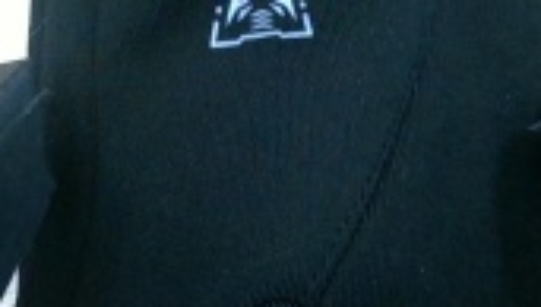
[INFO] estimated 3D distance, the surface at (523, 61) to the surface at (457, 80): 1 centimeter
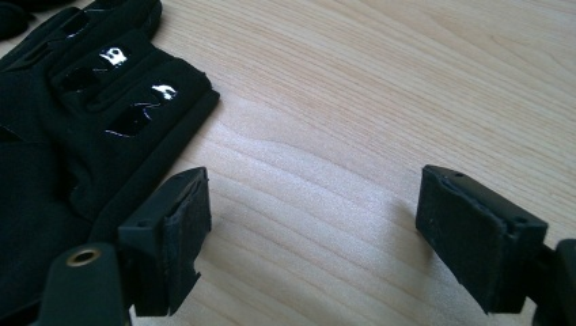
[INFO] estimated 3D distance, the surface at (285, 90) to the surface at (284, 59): 2 centimeters
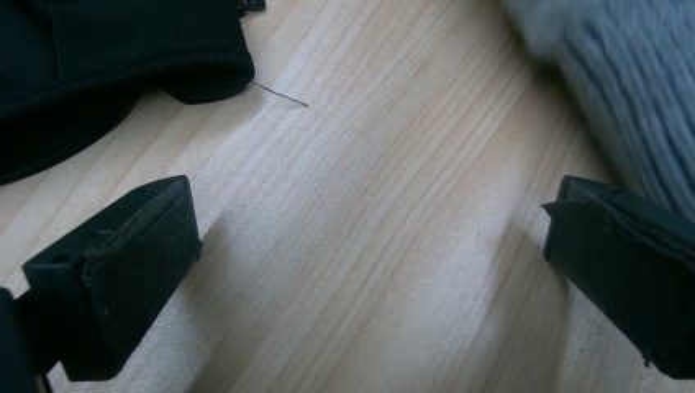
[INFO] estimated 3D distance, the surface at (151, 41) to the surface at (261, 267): 7 centimeters
